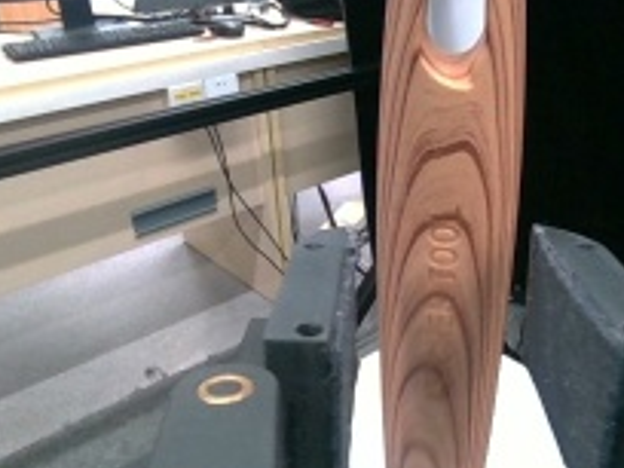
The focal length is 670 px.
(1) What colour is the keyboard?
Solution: The keyboard is black.
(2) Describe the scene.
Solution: A long wood-grained object with a hole near its top stands between two dark gripper jaws. Behind it on the left is a pale desk with a keyboard and mouse on top. Dark cables hang down below the desktop.
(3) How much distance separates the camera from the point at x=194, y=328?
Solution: 1.80 m from the camera.
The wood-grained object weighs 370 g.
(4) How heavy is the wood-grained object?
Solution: 370 g
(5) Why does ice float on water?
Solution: Ice floats because it is less dense than liquid water.
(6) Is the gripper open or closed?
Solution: Open, around the wooden object
